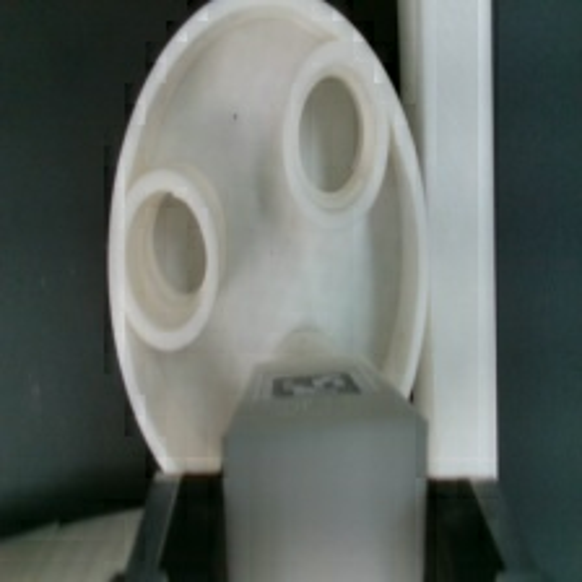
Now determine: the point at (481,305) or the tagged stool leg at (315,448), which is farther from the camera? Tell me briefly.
The point at (481,305), by depth.
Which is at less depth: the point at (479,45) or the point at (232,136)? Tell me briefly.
Going with the point at (479,45).
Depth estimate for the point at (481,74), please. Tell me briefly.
Maybe 12.4 cm.
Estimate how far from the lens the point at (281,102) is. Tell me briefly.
About 14.6 cm from the camera.
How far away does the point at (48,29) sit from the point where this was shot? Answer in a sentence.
The point at (48,29) sits about 15.2 cm away.
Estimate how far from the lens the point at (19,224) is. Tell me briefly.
About 16.0 cm.
